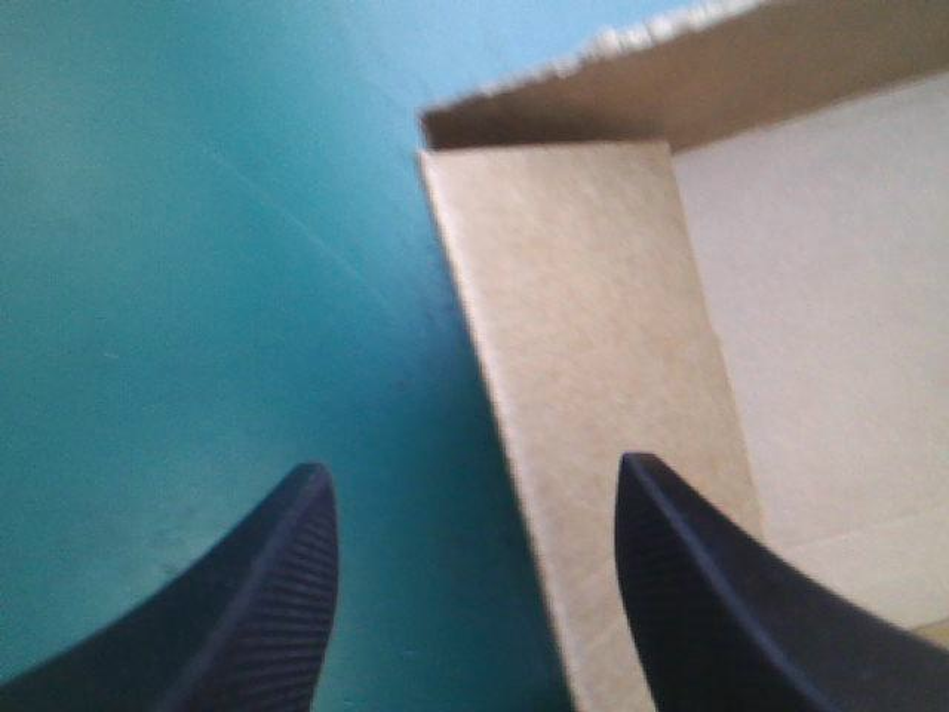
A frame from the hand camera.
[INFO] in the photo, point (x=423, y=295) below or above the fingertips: above
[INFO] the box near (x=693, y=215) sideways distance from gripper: 3.0 in to the right
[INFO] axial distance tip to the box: 5.6 in
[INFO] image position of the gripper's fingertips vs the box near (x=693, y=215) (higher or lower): lower
